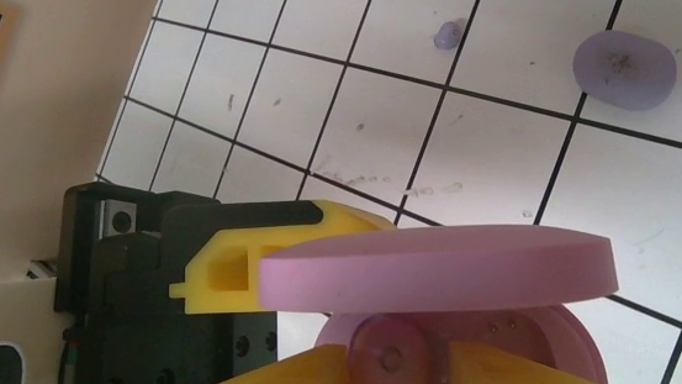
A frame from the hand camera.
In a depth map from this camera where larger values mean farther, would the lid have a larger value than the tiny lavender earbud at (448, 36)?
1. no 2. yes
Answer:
1.
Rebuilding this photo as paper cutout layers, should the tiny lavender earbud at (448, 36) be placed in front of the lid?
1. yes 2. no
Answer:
2.
